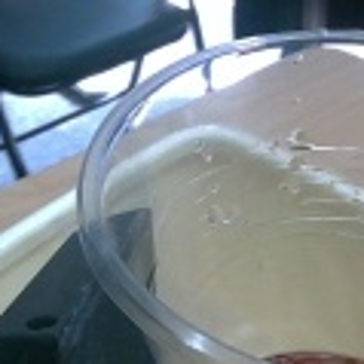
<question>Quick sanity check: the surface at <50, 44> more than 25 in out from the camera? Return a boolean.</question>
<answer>True</answer>
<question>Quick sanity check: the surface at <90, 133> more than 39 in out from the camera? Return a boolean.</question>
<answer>True</answer>
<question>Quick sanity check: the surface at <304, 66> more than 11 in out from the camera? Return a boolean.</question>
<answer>False</answer>
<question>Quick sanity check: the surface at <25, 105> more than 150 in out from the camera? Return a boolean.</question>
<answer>False</answer>
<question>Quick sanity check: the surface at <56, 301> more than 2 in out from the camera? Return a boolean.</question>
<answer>True</answer>
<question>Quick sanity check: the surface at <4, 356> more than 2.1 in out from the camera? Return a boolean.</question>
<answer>True</answer>
